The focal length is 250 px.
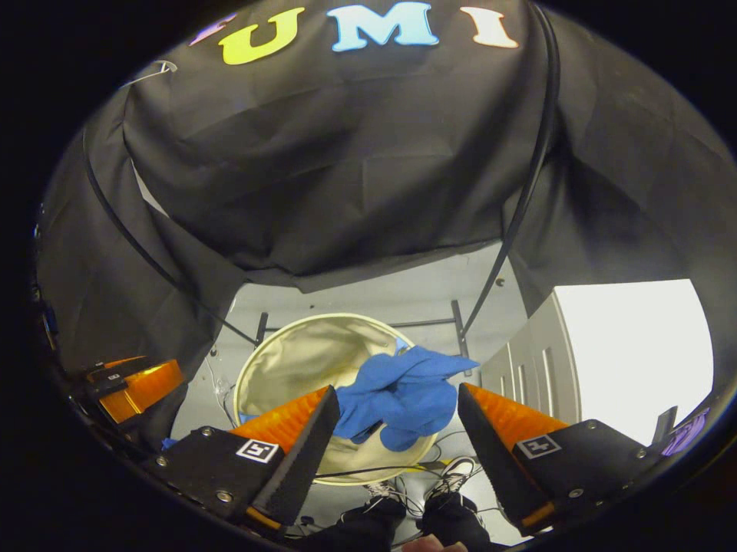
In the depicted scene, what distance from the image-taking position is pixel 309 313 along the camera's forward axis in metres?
1.16

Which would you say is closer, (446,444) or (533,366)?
(533,366)

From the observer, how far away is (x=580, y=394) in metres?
0.20

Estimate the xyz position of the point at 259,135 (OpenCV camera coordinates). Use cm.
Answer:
(-37.1, -51.4, 61.2)

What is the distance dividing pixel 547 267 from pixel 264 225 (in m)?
1.23

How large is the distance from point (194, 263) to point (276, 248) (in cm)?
41.0

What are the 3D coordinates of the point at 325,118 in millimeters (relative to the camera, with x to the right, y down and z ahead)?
(-149, -552, 604)

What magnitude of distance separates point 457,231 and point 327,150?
2.227 ft

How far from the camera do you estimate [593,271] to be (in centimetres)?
62.5

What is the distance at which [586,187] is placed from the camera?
0.54 meters

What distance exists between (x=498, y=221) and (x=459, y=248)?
251 mm

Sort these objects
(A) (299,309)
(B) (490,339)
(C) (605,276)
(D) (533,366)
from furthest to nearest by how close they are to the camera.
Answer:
(A) (299,309), (B) (490,339), (C) (605,276), (D) (533,366)

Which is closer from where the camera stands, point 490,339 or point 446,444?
point 446,444

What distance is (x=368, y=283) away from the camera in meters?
1.24

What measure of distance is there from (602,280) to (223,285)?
5.387ft

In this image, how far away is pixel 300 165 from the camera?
2.407 ft

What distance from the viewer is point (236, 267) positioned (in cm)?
113.7

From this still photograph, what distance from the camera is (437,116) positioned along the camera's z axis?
2.007ft

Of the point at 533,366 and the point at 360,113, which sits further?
the point at 360,113

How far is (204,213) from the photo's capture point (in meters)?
0.81

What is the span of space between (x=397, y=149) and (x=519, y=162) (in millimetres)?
496

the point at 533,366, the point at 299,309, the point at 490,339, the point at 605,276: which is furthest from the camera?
the point at 299,309

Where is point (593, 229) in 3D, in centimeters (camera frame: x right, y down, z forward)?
(78.0, -19.8, 57.2)
